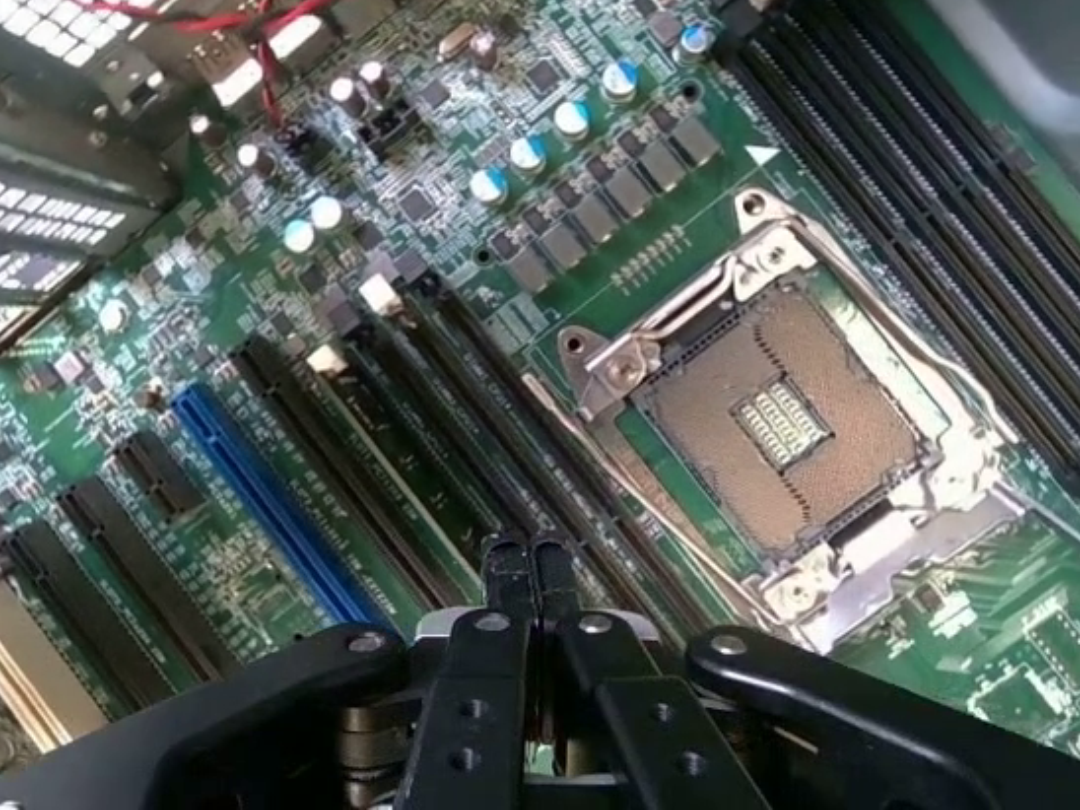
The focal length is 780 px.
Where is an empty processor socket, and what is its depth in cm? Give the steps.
Pixel: (783, 422)
Endpoints: (707, 332), (858, 511)
Size in pixels = √((858 − 707)² + (511 − 332)²) = 234 px
Physical size ≈ 5.8 cm
Depth = focal length × physical size / size in pixels = 780 × 5.8 / 234 = 19.3 cm
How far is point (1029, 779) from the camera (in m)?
0.074
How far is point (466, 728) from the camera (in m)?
0.082
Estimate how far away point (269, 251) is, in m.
0.206
